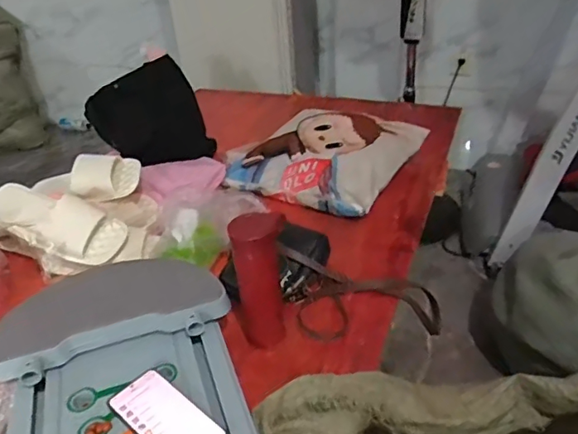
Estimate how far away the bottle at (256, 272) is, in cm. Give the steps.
Edges: (256, 212), (256, 346)
True span ≈ 20.7 cm
Apparent span = 346 - 212 = 134 px
Focal length ≈ 520 px
Distance = focal length · true span / apparent span = 520 · 20.7 / 134 = 80.3 cm
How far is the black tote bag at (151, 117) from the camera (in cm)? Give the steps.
Edges: (155, 59), (211, 157)
True span ≈ 30.6 cm
Apparent span = √((211 - 155)² + (157 - 59)²) = 113 px
Distance = focal length · true span / apparent span = 520 · 30.6 / 113 = 140.8 cm
